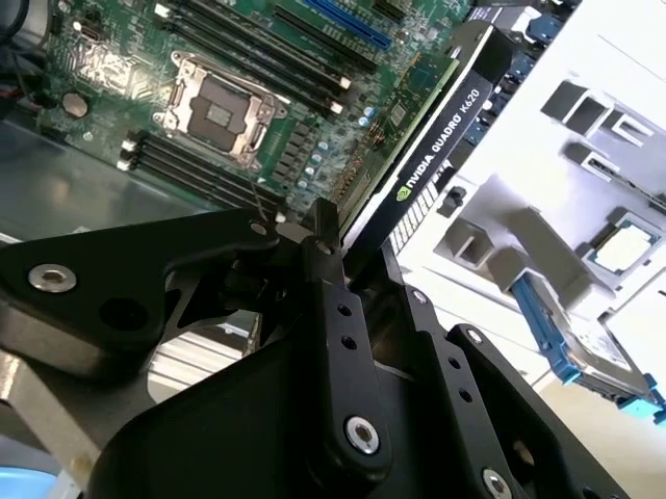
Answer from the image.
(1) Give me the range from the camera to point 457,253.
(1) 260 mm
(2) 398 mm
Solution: (2) 398 mm
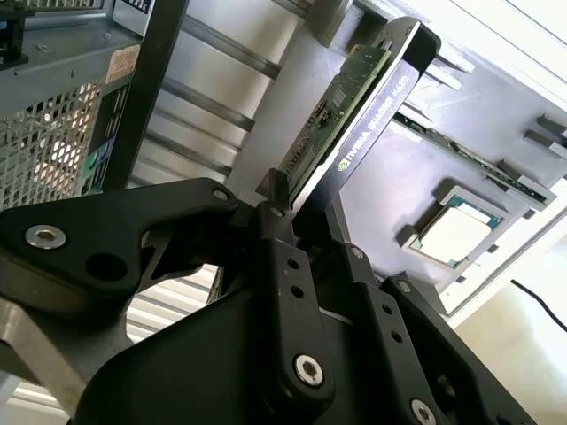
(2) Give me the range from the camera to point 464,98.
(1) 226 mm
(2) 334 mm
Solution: (1) 226 mm
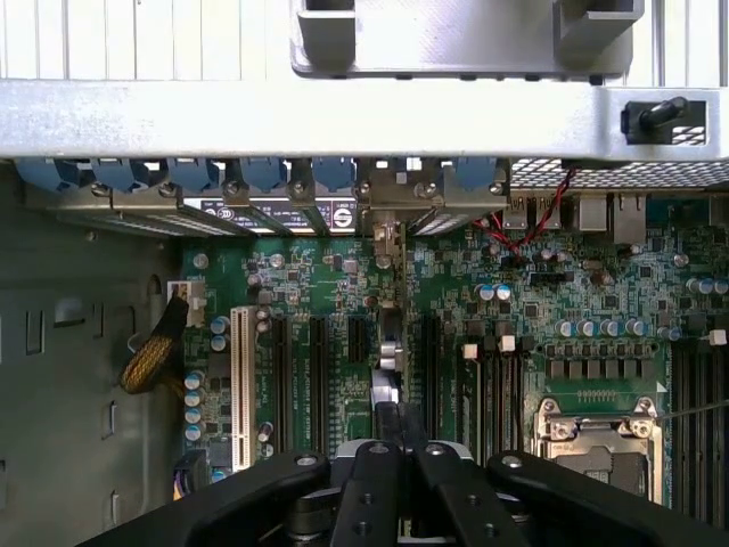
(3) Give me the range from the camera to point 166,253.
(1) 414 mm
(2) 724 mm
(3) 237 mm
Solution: (3) 237 mm
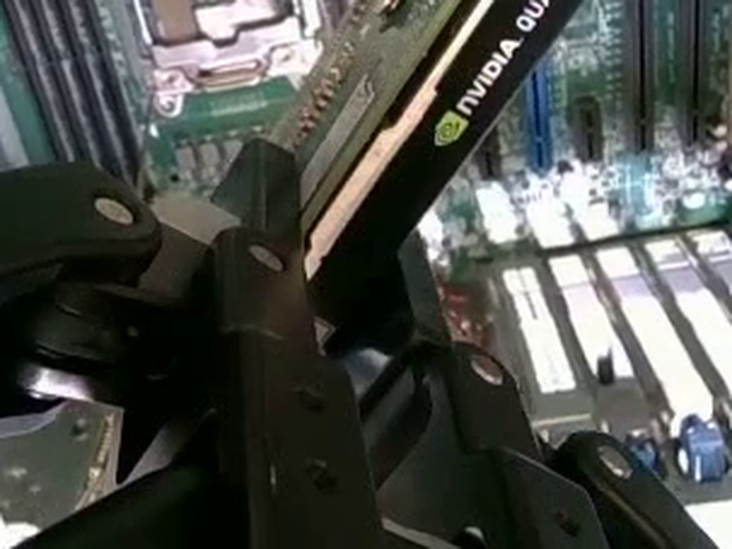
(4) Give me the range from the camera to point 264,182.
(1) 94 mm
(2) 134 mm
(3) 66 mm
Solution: (2) 134 mm
